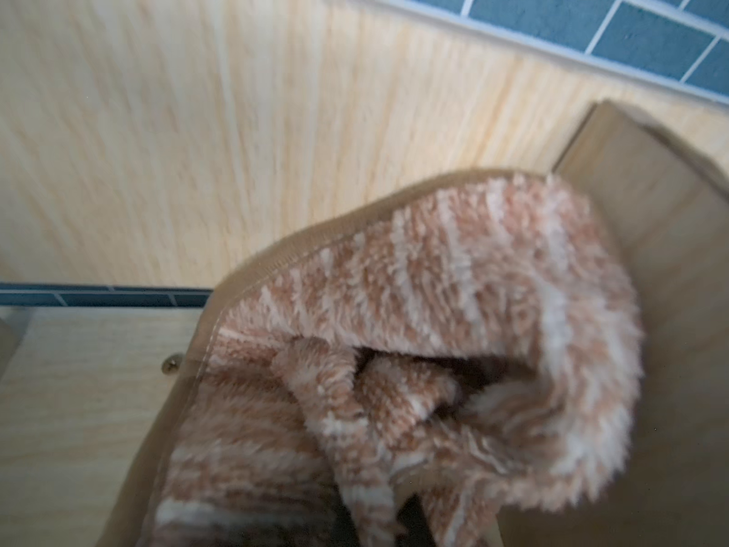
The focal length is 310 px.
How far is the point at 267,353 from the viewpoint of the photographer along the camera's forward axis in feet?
0.306

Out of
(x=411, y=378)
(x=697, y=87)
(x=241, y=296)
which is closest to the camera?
(x=411, y=378)

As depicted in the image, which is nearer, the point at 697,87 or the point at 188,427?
the point at 188,427

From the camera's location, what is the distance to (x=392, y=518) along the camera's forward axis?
6.2 cm

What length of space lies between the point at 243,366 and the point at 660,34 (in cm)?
43.8

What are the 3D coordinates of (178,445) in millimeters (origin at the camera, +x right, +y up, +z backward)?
(-47, -41, -79)

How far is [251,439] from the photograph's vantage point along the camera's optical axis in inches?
3.10

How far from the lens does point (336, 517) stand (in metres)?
0.067

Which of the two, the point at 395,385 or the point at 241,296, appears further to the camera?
the point at 241,296

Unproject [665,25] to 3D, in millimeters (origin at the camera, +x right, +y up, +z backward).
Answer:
(281, 216, -279)

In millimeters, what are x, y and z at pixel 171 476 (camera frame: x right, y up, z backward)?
(-46, -46, -74)

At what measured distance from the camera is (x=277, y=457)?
75 mm

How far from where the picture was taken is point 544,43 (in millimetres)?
259

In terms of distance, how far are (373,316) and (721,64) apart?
0.499m

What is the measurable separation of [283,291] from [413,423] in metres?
0.050

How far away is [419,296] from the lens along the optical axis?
0.237 feet

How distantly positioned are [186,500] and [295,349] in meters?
0.039

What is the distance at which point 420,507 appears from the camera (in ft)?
0.207

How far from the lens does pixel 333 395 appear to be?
7.6cm

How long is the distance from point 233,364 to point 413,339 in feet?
0.187

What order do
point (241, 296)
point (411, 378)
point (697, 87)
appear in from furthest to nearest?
point (697, 87), point (241, 296), point (411, 378)

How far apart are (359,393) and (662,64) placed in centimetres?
43.8
